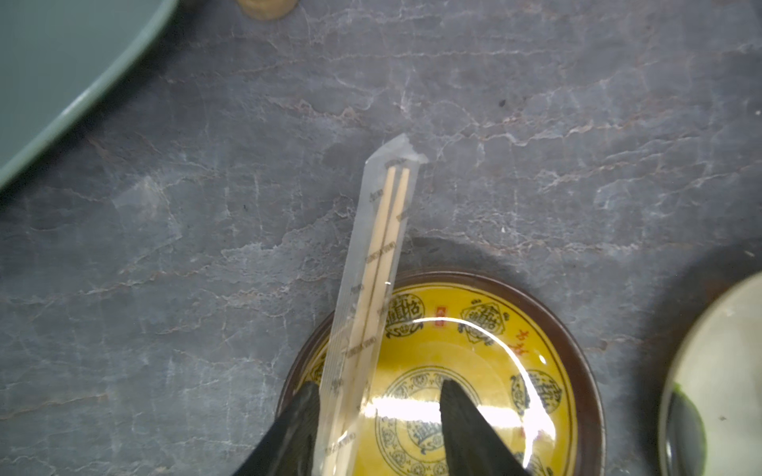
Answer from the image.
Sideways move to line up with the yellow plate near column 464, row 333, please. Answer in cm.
4.3 right
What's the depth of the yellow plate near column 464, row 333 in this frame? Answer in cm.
13.3
